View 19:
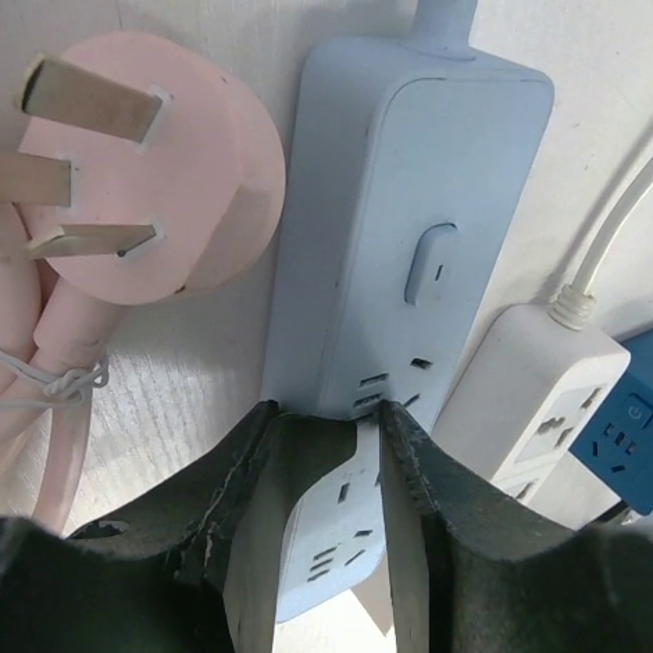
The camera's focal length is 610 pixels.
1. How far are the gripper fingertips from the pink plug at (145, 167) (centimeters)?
Distance is 8.5 centimeters.
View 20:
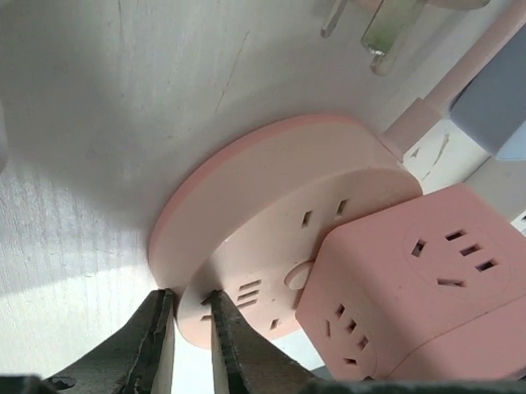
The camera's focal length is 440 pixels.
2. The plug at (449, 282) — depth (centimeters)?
About 12.4 centimeters.
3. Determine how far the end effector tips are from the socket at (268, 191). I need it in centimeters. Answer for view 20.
Around 4.9 centimeters, I'd say.
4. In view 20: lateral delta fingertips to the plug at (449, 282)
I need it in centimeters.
Roughly 7.3 centimeters to the right for the plug at (449, 282).
